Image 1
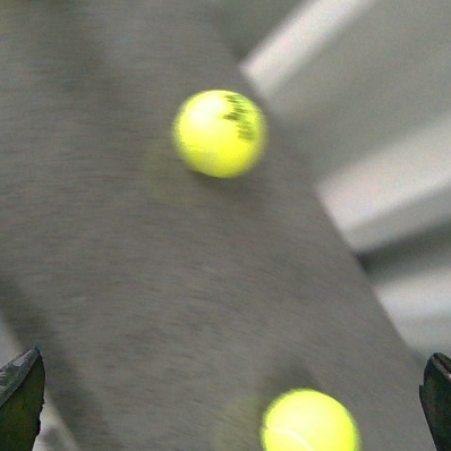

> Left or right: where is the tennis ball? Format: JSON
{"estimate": "right"}
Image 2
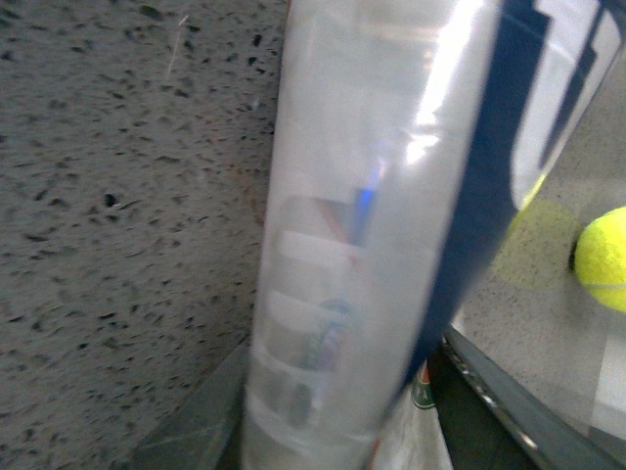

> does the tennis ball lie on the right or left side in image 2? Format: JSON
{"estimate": "right"}
